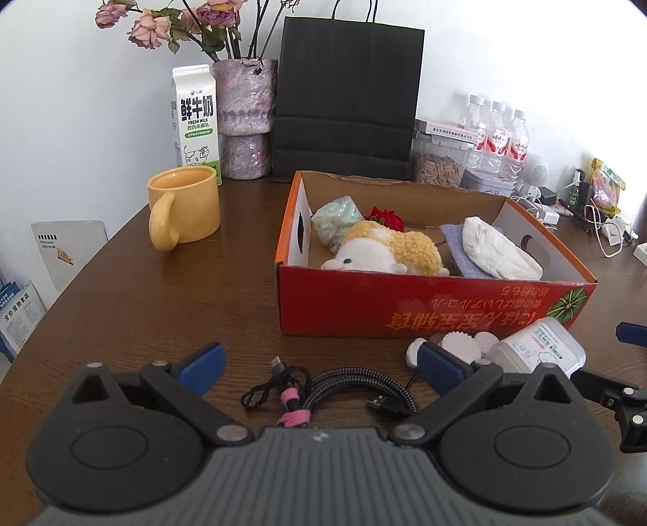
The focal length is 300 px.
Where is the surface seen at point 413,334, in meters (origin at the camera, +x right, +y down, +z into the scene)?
(0.078, 0.055, 0.245)

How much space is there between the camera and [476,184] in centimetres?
53.0

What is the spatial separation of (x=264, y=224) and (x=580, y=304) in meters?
0.41

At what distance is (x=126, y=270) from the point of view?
0.30 m

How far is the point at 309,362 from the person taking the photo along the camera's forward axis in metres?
0.23

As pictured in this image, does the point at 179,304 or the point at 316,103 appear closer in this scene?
the point at 179,304

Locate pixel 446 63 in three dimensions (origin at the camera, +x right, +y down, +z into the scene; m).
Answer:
(0.269, -0.446, 0.500)

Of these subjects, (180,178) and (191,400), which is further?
(180,178)

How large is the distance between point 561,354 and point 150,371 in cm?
26.4

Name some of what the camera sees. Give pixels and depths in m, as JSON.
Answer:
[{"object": "black paper bag", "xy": [348, 101], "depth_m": 0.473}, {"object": "yellow mug", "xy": [184, 208], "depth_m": 0.327}, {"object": "milk carton", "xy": [196, 121], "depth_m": 0.440}, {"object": "red cardboard box", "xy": [425, 312], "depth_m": 0.228}]

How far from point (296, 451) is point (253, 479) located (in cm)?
1.1

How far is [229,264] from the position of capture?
325 mm

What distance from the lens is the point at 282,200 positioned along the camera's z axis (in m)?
0.48

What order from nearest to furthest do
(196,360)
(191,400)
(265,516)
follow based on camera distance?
(265,516) < (191,400) < (196,360)

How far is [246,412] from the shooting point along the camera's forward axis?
7.29 inches

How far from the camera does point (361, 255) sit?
24.1 cm

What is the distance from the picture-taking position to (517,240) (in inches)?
14.32

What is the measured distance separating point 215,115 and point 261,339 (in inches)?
16.27
